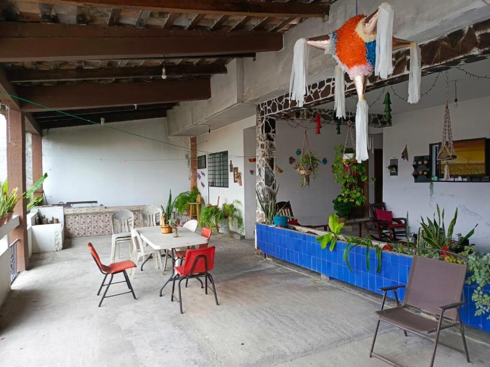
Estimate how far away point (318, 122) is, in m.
5.723
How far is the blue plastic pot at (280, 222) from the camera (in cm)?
558.6
